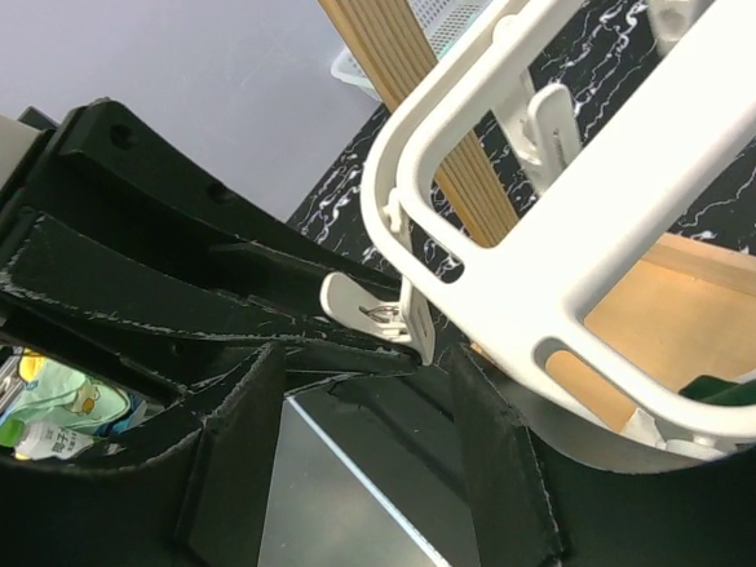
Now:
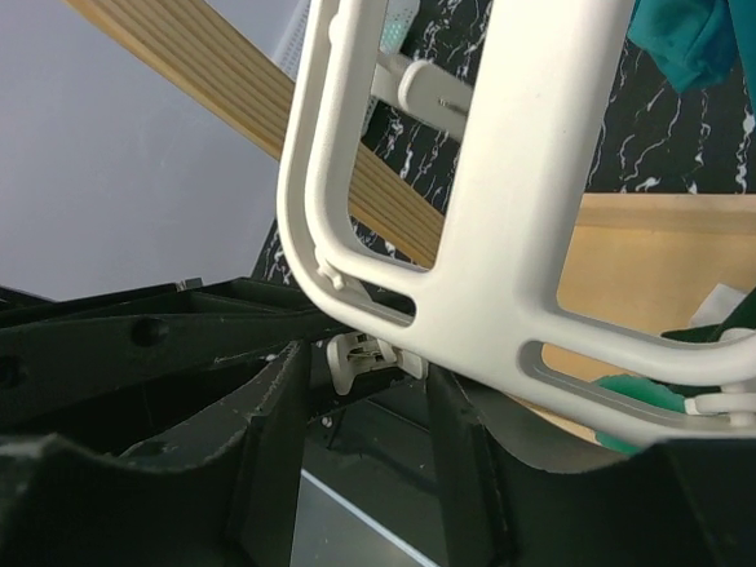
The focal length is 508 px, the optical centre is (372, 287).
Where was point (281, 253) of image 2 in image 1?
[328, 201]
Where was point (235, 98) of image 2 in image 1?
[375, 41]
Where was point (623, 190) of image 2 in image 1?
[679, 234]
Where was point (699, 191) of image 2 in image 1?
[751, 254]
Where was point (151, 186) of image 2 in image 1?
[226, 102]
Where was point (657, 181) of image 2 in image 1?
[713, 235]
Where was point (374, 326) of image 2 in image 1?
moved
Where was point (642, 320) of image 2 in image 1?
[663, 355]
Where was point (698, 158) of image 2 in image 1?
out of view
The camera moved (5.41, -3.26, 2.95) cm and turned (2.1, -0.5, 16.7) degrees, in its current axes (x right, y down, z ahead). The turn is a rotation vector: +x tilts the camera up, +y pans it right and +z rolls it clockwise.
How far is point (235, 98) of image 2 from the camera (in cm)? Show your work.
Match in image 1: (375, 41)
Lens distortion: small
With the camera's turn undone = (375, 41) rotated by (-2.1, 0.5, -16.7) degrees = (312, 72)
Shift in x = 312 - 235 = 77 px
Pixels from centre = 312 - 372 = -60 px
Depth = (focal length * move right - pixels from centre * move ahead) / shift = (508 * 5.41 - (-60) * 2.95) / 77 = (2748.28 - (-177)) / 77 = 2925.28 / 77 = 38.0 cm
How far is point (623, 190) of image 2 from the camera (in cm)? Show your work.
Match in image 1: (679, 234)
Lens distortion: small
With the camera's turn undone = (679, 234) rotated by (-2.1, 0.5, -16.7) degrees = (658, 166)
Shift in x = 658 - 623 = 35 px
Pixels from centre = 658 - 372 = 286 px
Depth = (focal length * move right - pixels from centre * move ahead) / shift = (508 * 5.41 - 286 * 2.95) / 35 = (2748.28 - 843.7) / 35 = 1904.58 / 35 = 54.4 cm
